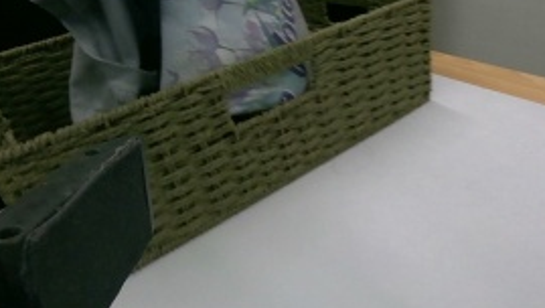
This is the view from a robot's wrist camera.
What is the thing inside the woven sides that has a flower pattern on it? It looks like a piece of pale fabric or soft material printed with purplish flowers.
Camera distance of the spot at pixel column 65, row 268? 7.0 centimeters
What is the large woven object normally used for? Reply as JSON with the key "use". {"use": "storing and carrying household items"}
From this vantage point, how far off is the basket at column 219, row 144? 33.4 centimeters
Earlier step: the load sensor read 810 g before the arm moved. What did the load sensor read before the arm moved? The load sensor read 810 g.
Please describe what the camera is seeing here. A greenish-brown woven basket with a cut-out handle stands on a white surface with a wooden edge behind it. Grey and patterned soft items are inside it. A dark gripper part shows at the lower left.
